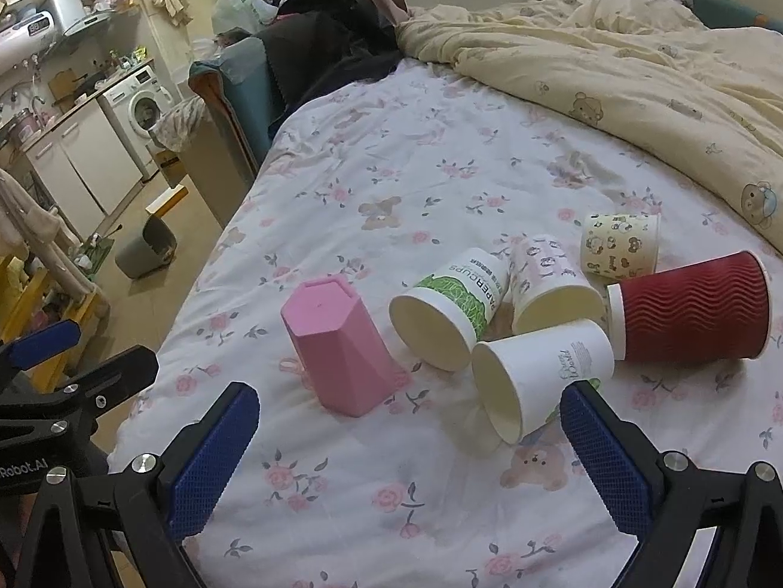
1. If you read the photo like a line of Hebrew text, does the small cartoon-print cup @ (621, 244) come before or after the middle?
before
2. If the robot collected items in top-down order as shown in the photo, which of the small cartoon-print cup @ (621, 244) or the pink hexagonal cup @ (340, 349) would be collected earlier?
the small cartoon-print cup
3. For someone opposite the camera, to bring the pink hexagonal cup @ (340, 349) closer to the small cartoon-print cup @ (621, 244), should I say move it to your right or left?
left
